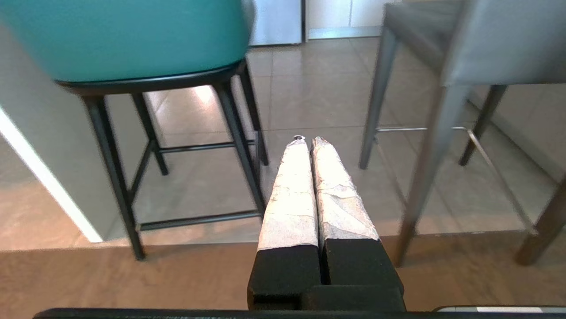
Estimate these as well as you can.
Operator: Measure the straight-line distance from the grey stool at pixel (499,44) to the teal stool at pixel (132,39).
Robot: Roughly 57 centimetres.
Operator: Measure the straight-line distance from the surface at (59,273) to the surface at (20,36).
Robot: Roughly 70 centimetres.
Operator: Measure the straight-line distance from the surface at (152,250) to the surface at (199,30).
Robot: Roughly 70 centimetres.
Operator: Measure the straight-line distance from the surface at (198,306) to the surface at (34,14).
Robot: Roughly 70 centimetres.
